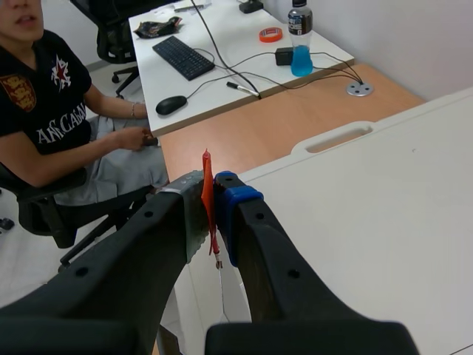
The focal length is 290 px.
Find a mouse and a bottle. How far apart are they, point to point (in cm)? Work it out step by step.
Mouse: pixel (171, 106), depth: about 90.7 cm
Bottle: pixel (301, 38), depth: about 83.6 cm
Difference in the image plane: about 43.4 cm
Depth difference = 90.7 - 83.6 = 7.1 cm
Distance = sqrt(difference in the image plane^2 + depth difference^2) = sqrt(43.4^2 + 7.1^2) = 44.0 cm
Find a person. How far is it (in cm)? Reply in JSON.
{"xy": [60, 111], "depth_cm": 96.0}
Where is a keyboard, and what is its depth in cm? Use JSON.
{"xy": [182, 56], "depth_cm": 112.7}
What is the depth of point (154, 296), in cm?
8.6
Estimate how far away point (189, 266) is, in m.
0.330
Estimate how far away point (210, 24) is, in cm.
132.0
